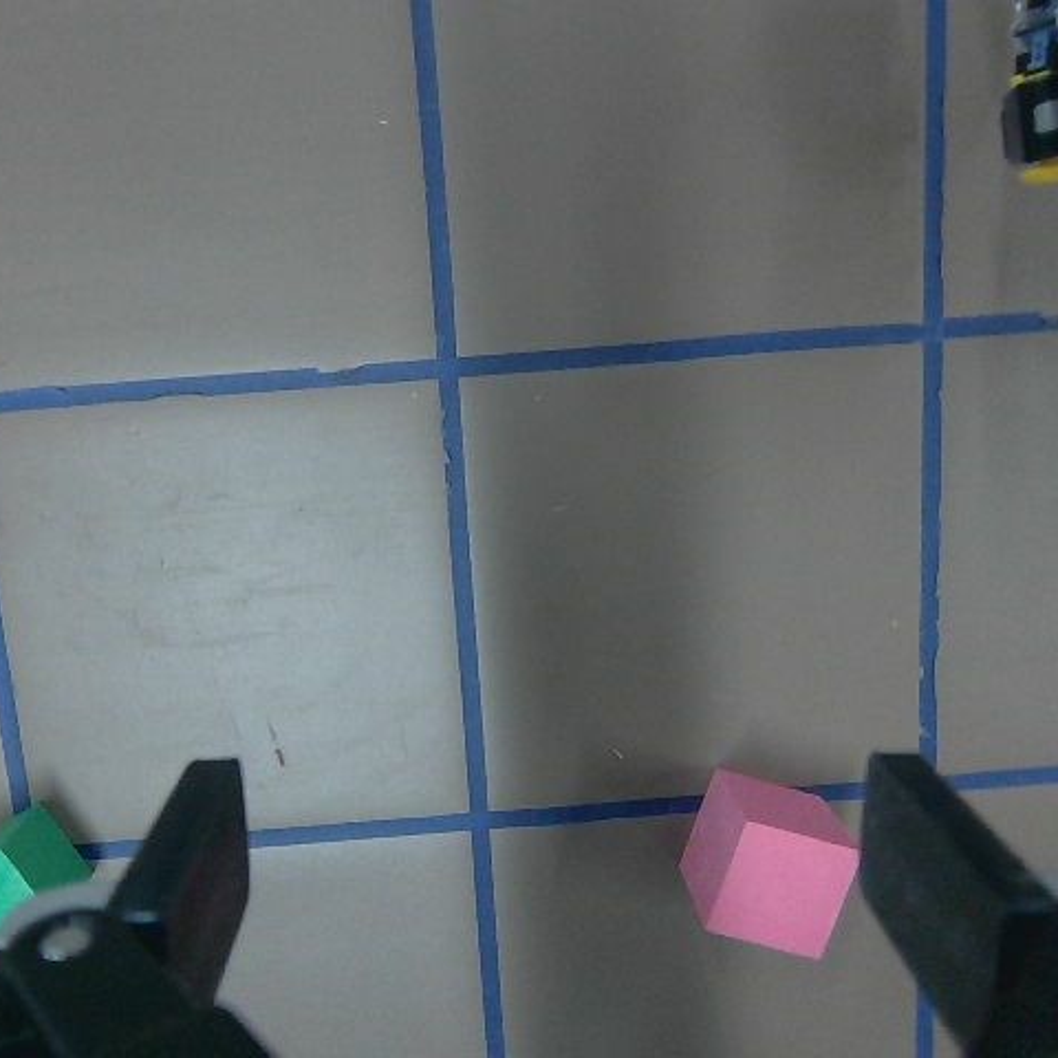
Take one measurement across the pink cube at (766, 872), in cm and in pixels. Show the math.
Real size ≈ 7.7 cm
Edges: (748, 939), (789, 790)
Size in pixels = √((789 - 748)² + (939 - 790)²) = 155 px
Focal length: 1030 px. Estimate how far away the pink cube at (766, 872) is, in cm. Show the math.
Depth = focal length · real size / size in pixels = 1030 · 7.7 / 155 = 51.2 cm
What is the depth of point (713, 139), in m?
0.485
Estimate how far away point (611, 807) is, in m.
0.545
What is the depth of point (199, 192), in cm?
48.4
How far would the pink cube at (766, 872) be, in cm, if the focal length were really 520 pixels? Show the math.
Depth = focal length · real size / size in pixels = 520 · 7.7 / 155 = 25.8 cm
